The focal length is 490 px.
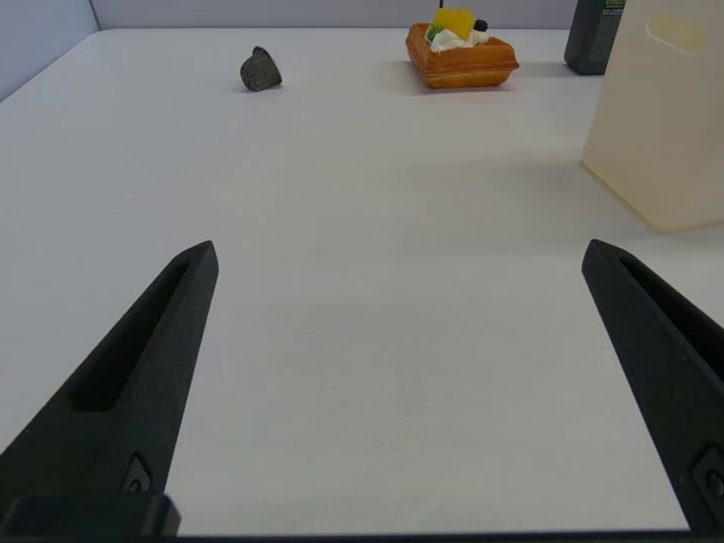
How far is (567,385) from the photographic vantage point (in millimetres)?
199

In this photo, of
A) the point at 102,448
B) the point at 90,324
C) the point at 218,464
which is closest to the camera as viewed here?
the point at 102,448

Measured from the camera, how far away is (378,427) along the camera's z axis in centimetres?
18.6

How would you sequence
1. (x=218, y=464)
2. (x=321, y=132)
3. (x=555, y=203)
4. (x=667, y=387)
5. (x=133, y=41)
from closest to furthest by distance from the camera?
(x=667, y=387), (x=218, y=464), (x=555, y=203), (x=321, y=132), (x=133, y=41)

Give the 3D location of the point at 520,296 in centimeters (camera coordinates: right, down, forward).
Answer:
(7.8, 1.3, 23.9)

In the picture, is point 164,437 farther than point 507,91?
No

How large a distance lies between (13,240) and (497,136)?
0.325 metres

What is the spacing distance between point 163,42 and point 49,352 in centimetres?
44.5

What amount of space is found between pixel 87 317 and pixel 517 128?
1.052 feet

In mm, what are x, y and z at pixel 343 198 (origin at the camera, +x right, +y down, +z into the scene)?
(-11, -45, 306)

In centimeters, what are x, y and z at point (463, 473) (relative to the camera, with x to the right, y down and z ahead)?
(3.6, 7.2, 17.1)

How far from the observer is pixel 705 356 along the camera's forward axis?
86mm

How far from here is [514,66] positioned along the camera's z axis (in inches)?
16.59

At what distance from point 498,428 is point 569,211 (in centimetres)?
16.2

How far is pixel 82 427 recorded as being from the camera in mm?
69

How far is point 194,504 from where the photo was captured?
16.5 cm

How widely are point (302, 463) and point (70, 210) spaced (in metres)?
0.228

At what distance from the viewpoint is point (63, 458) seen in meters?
0.065

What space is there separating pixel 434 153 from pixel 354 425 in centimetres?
22.2

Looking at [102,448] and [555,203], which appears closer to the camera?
[102,448]

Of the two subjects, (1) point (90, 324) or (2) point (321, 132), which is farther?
(2) point (321, 132)

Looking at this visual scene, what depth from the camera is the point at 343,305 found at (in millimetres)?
235

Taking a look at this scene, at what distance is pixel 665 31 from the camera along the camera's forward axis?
0.253 metres
